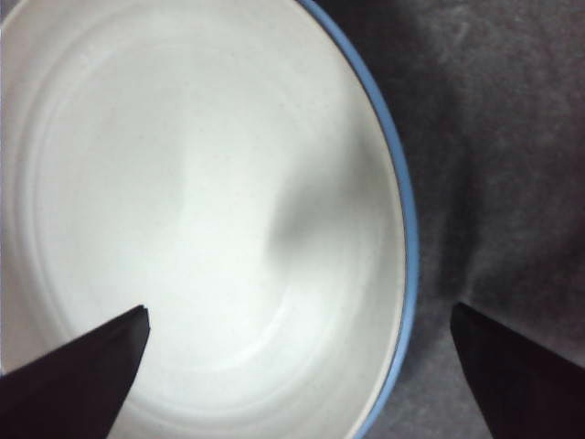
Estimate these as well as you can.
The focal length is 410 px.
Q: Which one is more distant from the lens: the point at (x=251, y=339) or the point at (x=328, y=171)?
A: When the point at (x=251, y=339) and the point at (x=328, y=171) are compared by camera distance, the farther is the point at (x=251, y=339).
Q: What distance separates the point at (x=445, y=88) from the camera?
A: The camera sees the point at (x=445, y=88) at a depth of 13.0 cm.
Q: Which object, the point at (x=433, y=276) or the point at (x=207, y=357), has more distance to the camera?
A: Seen from the camera, of the point at (x=433, y=276) and the point at (x=207, y=357) the further one is the point at (x=207, y=357).
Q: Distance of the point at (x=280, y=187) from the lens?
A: Along the camera's viewing axis, the point at (x=280, y=187) is 15.4 cm out.
